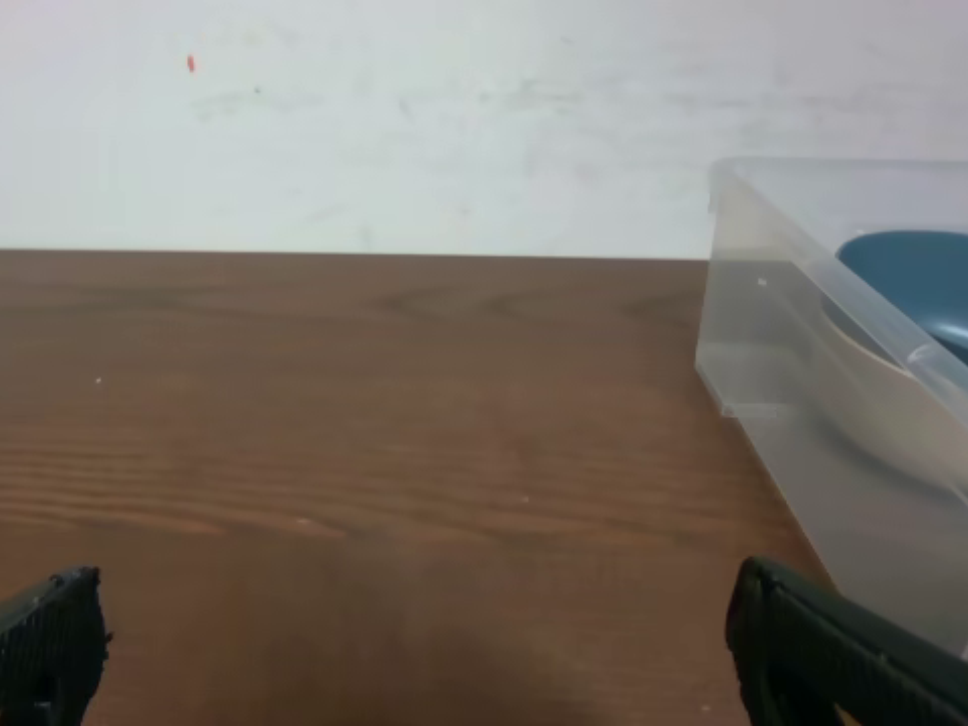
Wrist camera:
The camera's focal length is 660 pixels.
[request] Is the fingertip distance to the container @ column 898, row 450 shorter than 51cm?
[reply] Yep.
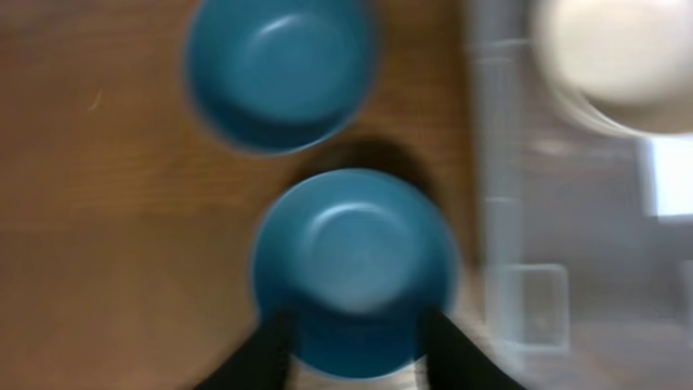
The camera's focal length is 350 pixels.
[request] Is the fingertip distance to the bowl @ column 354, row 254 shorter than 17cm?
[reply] Nope.
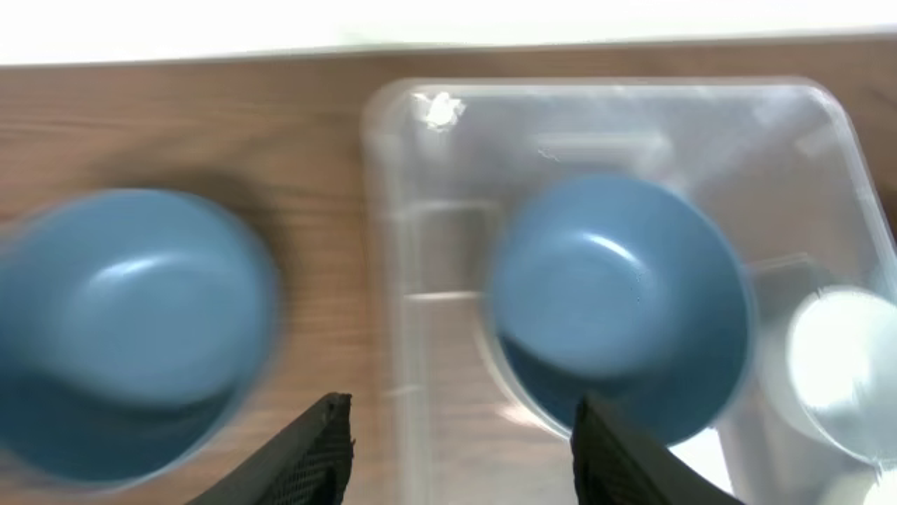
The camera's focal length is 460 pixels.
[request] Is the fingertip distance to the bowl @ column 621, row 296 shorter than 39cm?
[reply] Yep.
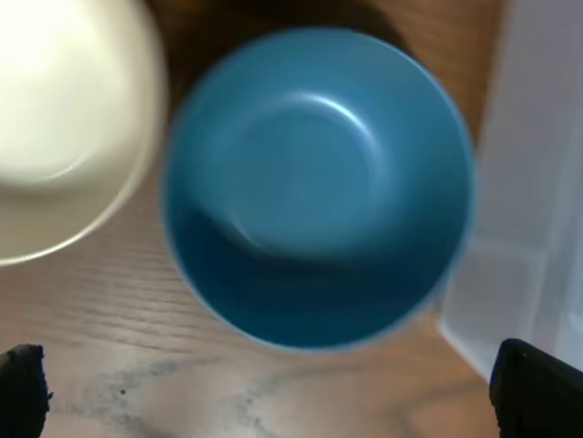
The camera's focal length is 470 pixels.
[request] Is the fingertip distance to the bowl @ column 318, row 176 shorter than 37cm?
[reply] Yep.
